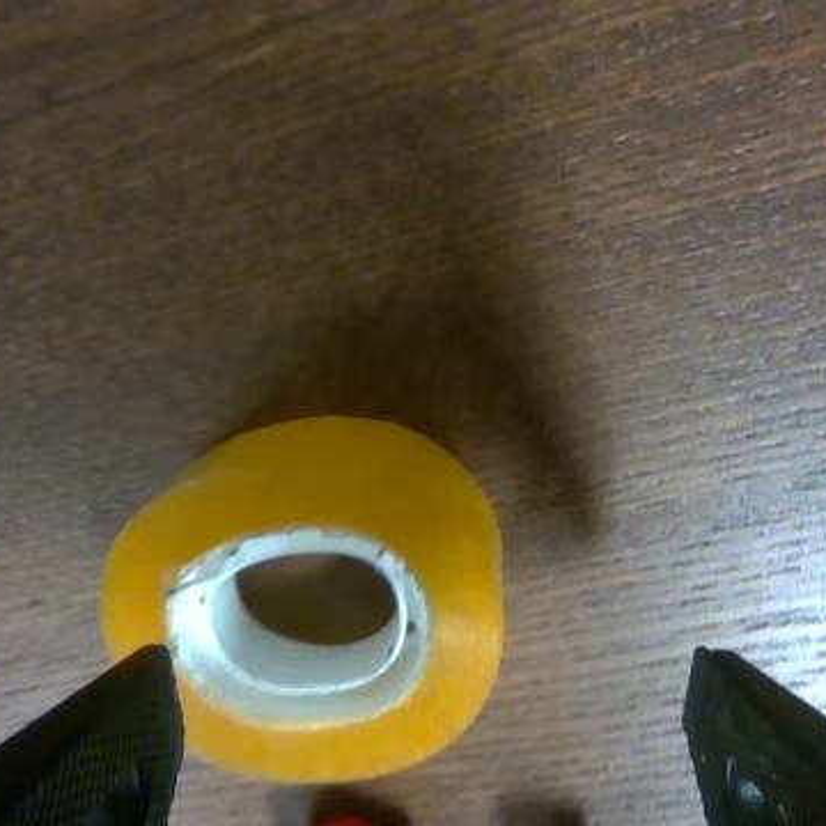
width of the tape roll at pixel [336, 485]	0.06 m
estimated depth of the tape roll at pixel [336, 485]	0.10 m
